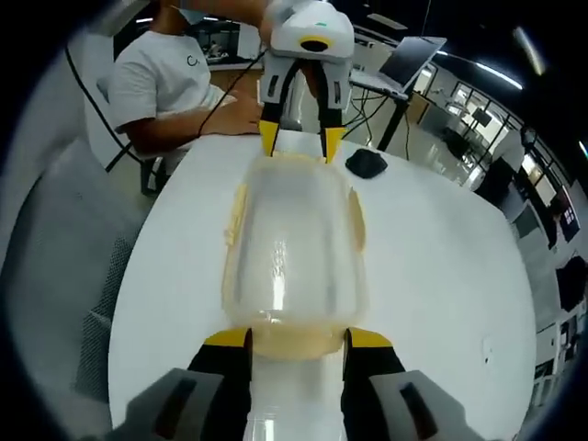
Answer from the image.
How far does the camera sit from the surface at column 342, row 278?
Around 21.3 centimetres

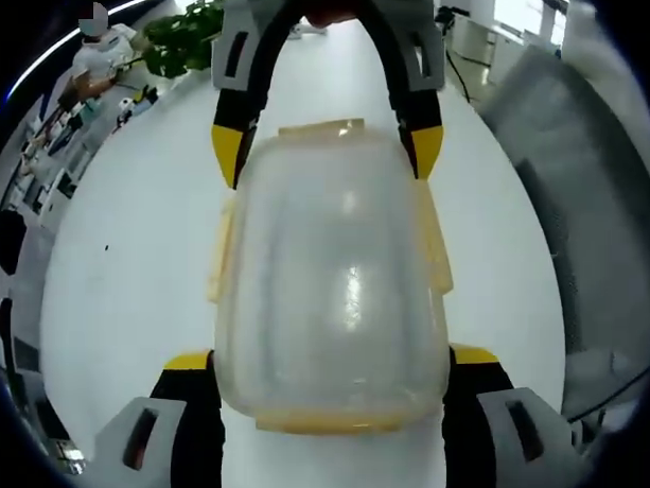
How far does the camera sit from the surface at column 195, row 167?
Around 26.0 centimetres

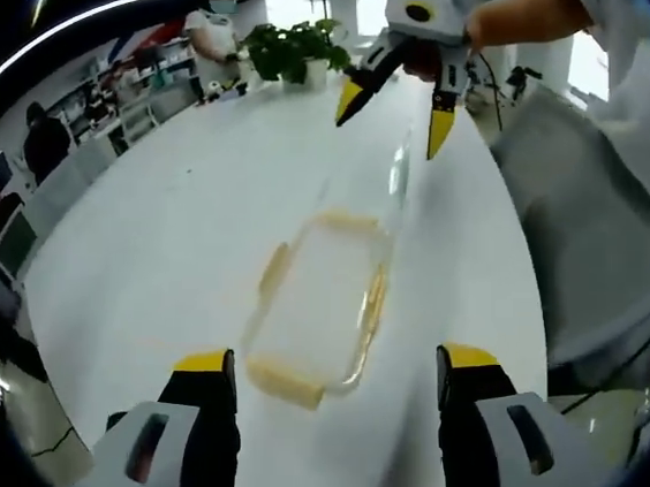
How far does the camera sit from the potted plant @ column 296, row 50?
Around 59.1 centimetres

